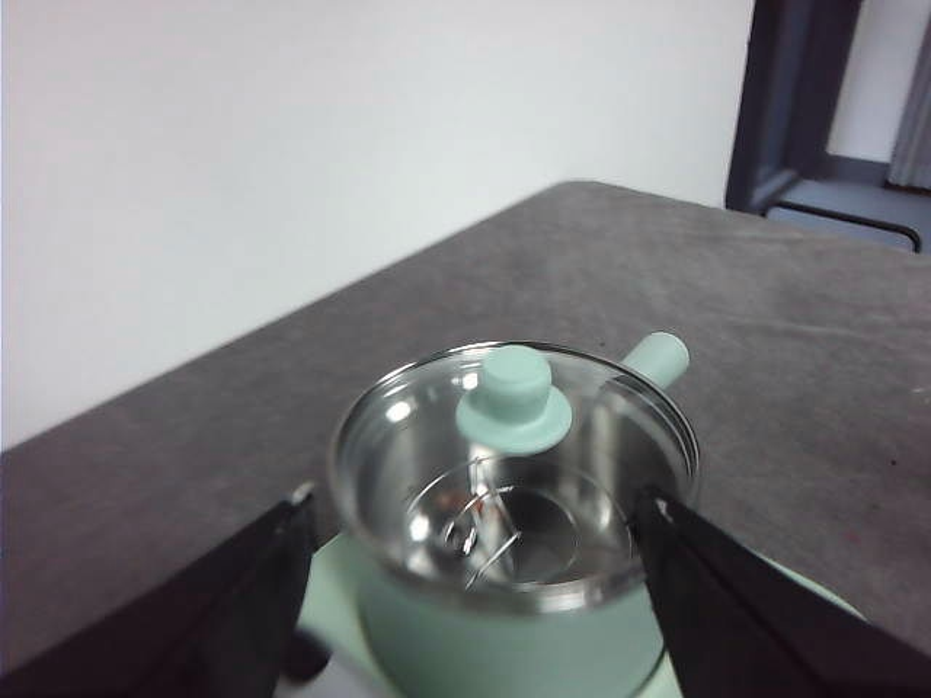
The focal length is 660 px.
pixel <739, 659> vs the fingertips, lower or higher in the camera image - Lower
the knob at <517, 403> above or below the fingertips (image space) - Above
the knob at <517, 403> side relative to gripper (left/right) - Right
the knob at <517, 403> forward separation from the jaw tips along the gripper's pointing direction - 0.133 m
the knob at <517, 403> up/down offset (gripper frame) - Down 0.041 m
